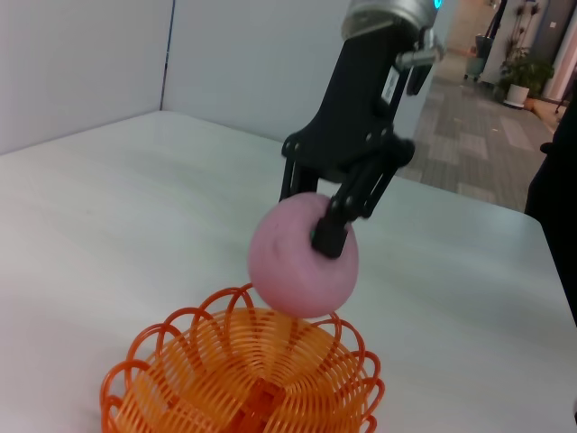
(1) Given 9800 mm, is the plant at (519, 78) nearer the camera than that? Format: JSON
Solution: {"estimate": true}
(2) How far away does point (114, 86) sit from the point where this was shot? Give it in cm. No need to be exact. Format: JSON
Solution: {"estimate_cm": 69}
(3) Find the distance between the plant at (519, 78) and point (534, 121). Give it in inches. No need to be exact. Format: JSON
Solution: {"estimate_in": 15}
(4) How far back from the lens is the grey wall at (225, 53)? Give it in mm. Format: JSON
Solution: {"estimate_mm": 779}
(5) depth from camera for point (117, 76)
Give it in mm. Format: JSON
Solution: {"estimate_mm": 688}
